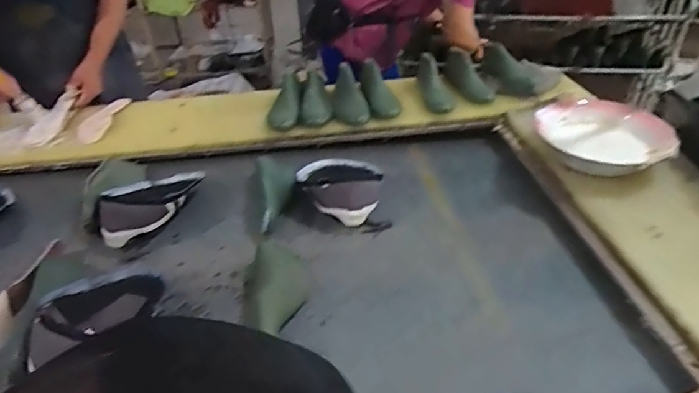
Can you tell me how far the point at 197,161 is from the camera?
43.56 inches

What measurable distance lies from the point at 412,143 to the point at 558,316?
0.555 metres

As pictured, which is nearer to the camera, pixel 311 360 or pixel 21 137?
pixel 311 360

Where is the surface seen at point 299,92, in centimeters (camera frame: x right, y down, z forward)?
(-11.8, -24.4, 114.6)

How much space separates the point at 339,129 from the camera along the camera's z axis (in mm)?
1140

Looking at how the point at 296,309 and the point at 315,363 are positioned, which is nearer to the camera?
the point at 315,363

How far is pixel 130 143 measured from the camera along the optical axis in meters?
1.165

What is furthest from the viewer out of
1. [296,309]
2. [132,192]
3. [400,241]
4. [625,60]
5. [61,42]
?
[625,60]

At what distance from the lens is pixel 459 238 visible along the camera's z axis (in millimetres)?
888

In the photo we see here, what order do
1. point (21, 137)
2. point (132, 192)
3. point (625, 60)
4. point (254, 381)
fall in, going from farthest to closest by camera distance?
point (625, 60)
point (21, 137)
point (132, 192)
point (254, 381)

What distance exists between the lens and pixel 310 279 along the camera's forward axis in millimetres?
795

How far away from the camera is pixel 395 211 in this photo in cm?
94.0

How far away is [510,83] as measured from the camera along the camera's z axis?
118.1cm

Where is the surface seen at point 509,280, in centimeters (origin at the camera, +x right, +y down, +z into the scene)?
(26.7, 14.1, 81.1)

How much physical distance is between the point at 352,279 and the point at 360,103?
1.599 ft

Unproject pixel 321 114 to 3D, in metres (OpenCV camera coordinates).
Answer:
(-0.066, -0.193, 1.135)

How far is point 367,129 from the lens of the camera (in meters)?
1.128

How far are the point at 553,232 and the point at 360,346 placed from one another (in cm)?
42.6

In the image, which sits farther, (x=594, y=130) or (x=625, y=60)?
(x=625, y=60)

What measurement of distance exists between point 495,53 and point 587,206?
51.2 centimetres

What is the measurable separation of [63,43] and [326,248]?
101.9 cm

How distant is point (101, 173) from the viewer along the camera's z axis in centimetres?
97.5

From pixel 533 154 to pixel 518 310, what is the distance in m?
0.373
